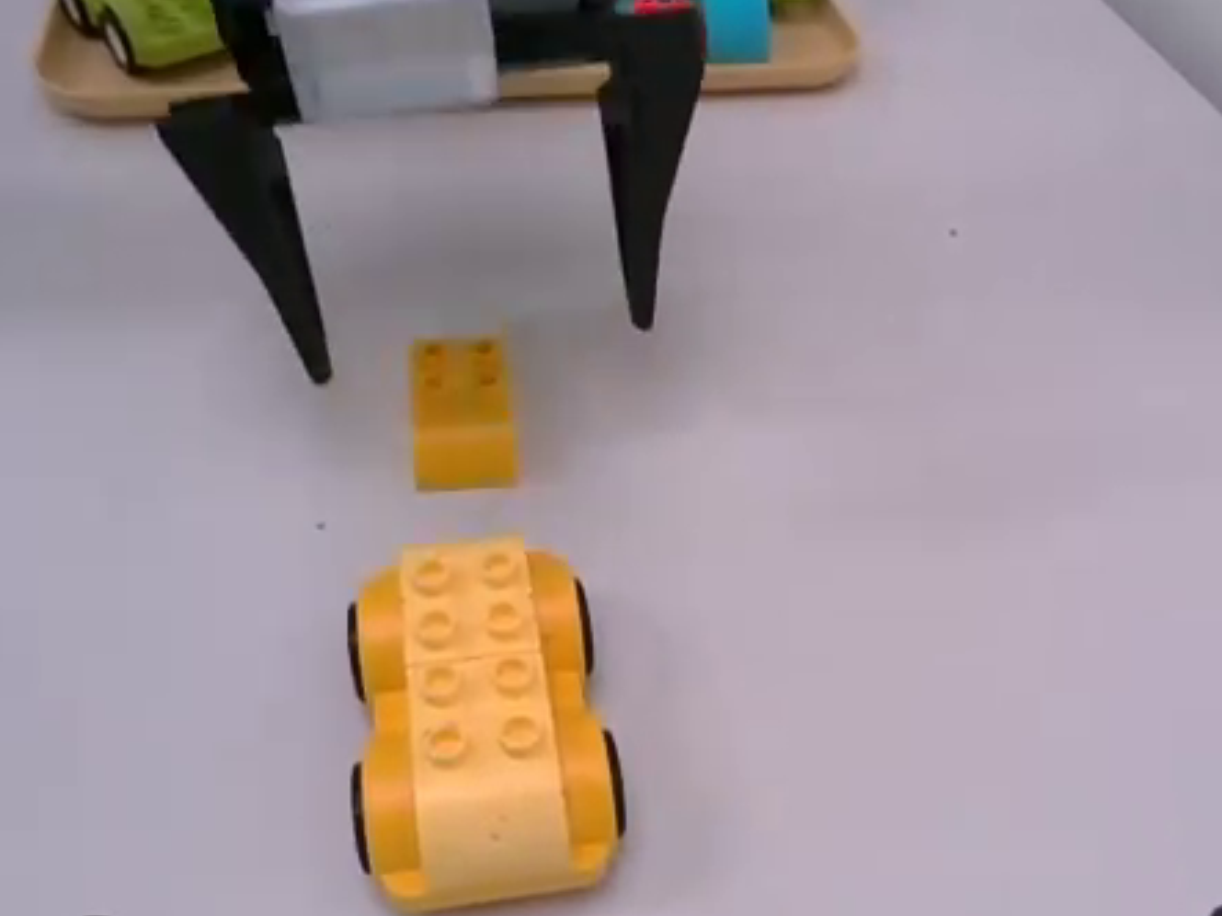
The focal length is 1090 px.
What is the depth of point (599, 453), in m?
0.352
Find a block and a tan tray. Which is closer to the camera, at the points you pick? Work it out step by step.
Block: pixel (464, 398), depth ≈ 33.3 cm
Tan tray: pixel (812, 34), depth ≈ 54.1 cm
Compare the depths: 33.3 < 54.1
Closer to the camera: block
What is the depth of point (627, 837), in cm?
26.7
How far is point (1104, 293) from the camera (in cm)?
42.7
